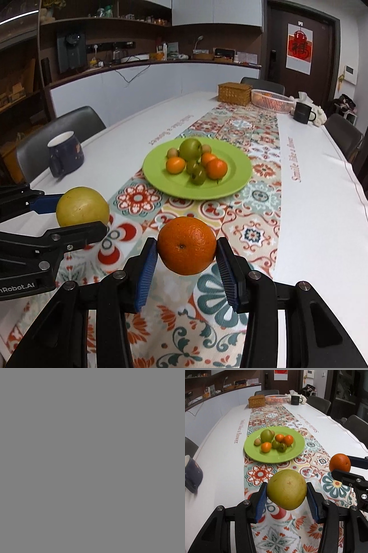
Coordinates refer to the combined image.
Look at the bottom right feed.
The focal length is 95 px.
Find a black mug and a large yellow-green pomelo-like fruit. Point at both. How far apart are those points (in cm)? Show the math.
Black mug: pixel (295, 400), depth ≈ 78.4 cm
Large yellow-green pomelo-like fruit: pixel (286, 489), depth ≈ 8.9 cm
Difference across the image ≈ 61.4 cm
Depth difference = 78.4 - 8.9 = 69.5 cm
Distance = √(difference across the image² + depth difference²) = √(61.4² + 69.5²) = 92.7 cm
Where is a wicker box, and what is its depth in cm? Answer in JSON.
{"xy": [256, 401], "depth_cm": 71.7}
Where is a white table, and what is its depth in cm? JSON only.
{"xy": [341, 438], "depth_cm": 41.4}
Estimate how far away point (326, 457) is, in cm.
31.2
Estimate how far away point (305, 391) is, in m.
1.746
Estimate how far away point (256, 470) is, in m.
0.262
